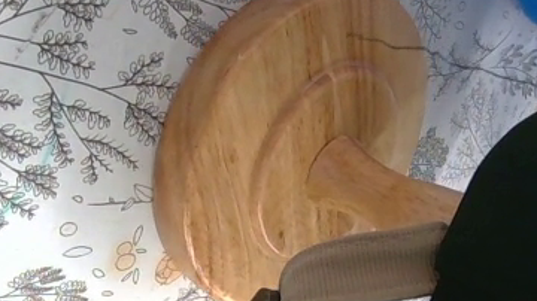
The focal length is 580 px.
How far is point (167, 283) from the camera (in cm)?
25.6
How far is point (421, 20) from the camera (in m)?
0.30
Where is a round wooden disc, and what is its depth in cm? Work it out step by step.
Pixel: (303, 69)
Opposite edges: (177, 265), (394, 0)
Apparent size = √((394 − 177)² + (265 − 0)²) = 343 px
True size ≈ 14.6 cm
Distance from the camera = focal length × true size / apparent size = 580 × 14.6 / 343 = 24.7 cm
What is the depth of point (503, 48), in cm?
38.5
